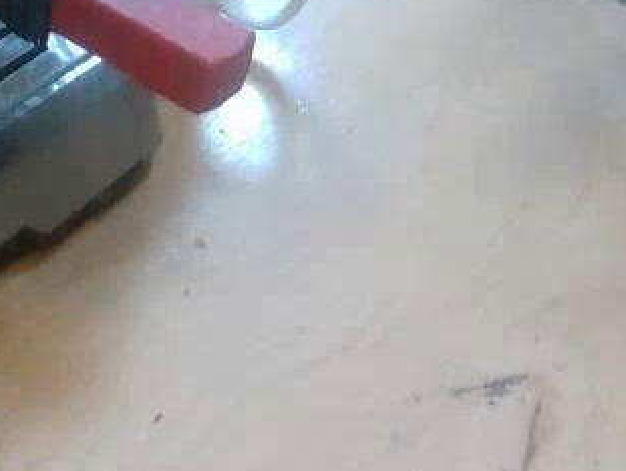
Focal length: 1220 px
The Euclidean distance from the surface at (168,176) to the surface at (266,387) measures 0.11 m.
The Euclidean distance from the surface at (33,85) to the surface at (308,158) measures 0.13 m.
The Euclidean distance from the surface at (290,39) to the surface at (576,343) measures 0.21 m.
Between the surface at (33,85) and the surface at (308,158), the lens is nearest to the surface at (33,85).
